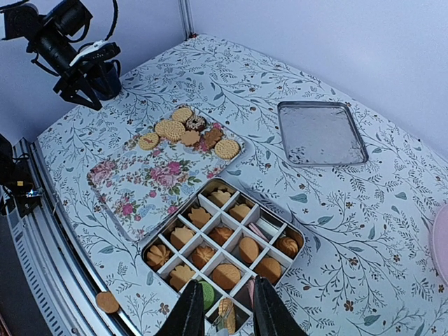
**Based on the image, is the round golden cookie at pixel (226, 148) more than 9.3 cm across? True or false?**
false

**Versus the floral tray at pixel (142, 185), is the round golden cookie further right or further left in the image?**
right

